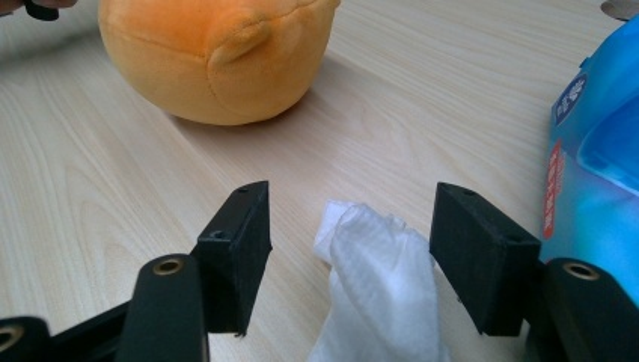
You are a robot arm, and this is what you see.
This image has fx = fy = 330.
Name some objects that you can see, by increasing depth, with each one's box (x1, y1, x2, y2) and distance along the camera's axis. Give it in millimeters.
- black plastic object: [116, 255, 209, 362]; 63 mm
- black plastic object: [50, 302, 130, 362]; 75 mm
- black plastic object: [191, 181, 273, 335]; 86 mm
- black plastic object: [431, 183, 541, 336]; 90 mm
- blue plastic wipes package: [541, 17, 639, 306]; 119 mm
- white tissue: [307, 201, 449, 362]; 122 mm
- orange plush toy: [99, 0, 339, 125]; 168 mm

